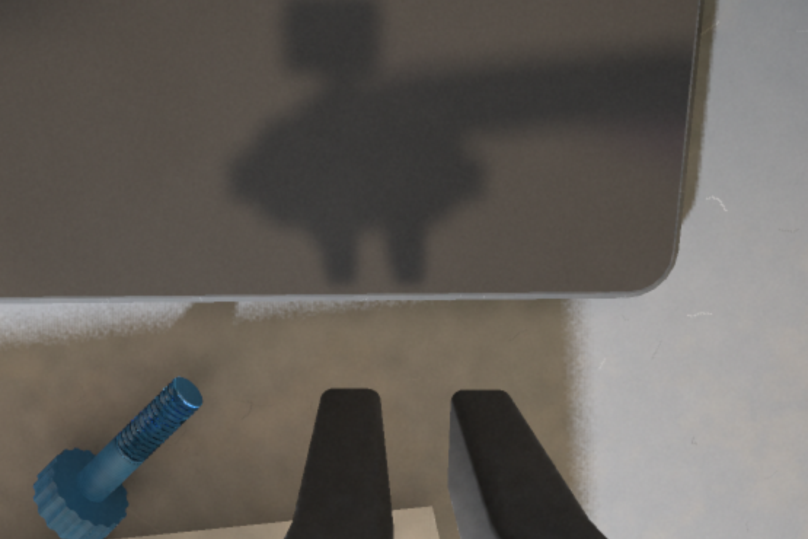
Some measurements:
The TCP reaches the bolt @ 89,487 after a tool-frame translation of 6.1 cm left, 3.2 cm down and 4.0 cm forward.
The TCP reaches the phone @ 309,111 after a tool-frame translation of 1.6 cm left, 4.3 cm up and 4.4 cm forward.
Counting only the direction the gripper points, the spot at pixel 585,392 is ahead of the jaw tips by 5.5 cm.
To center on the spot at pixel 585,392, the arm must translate right.
